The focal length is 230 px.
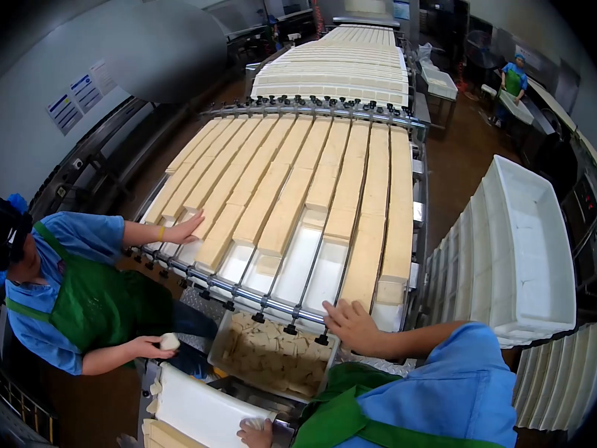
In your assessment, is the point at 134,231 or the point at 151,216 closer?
the point at 134,231

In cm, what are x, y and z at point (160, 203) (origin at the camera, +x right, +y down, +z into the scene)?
(-60.1, -9.6, 86.7)

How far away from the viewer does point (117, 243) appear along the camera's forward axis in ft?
1.98

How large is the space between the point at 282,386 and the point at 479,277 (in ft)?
3.55

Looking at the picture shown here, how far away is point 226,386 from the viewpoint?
1.07 metres

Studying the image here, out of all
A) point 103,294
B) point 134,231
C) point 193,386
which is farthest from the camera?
point 134,231

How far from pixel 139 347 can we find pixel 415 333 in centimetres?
72.5

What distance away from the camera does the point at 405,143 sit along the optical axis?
830 mm

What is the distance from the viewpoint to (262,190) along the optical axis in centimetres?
79.2

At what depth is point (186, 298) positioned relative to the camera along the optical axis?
1592 millimetres

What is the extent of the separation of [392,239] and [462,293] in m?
0.53

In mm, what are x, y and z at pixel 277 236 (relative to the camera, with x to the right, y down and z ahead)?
(-63, 38, 676)

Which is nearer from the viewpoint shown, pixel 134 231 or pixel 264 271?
pixel 264 271

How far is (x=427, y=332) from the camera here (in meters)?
0.37

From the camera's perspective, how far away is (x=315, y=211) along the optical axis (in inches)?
28.98

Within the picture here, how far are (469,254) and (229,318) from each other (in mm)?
1309

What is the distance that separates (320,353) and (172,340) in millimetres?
874

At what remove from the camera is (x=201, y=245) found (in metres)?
0.71

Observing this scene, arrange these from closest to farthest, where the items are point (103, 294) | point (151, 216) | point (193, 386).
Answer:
point (103, 294) → point (193, 386) → point (151, 216)

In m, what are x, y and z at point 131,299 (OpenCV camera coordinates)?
(-0.610, 0.271, 0.644)

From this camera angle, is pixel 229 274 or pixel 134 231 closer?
pixel 229 274

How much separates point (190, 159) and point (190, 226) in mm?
433

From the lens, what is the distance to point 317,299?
0.61 m
